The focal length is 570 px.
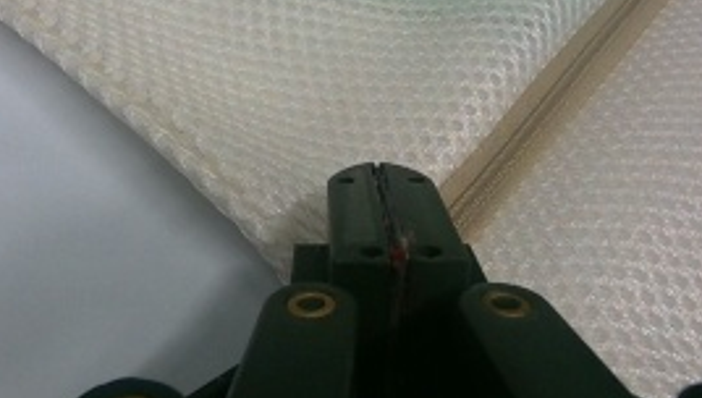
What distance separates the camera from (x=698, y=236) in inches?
4.98

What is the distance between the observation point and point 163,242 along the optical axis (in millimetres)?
108

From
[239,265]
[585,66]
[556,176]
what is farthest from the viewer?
[585,66]

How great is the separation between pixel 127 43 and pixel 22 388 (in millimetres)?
66

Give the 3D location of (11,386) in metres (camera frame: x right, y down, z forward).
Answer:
(-0.056, 0.031, 0.090)

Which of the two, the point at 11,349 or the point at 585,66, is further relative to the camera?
the point at 585,66

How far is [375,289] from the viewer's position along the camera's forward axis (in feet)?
0.246

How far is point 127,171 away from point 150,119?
1.6 cm

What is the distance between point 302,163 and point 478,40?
0.054 meters

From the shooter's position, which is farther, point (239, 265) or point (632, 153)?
point (632, 153)

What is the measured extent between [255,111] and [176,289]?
0.038 metres

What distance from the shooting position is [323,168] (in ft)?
0.350

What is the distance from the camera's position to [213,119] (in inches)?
4.15

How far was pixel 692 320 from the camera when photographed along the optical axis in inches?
4.44

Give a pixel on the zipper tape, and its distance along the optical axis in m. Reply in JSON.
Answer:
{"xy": [577, 40], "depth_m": 0.151}

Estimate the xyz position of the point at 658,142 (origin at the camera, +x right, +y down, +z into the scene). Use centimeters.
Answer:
(7.5, -1.4, 14.3)

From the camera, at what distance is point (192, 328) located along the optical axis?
3.99 inches

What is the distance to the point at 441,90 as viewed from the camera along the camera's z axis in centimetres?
12.1
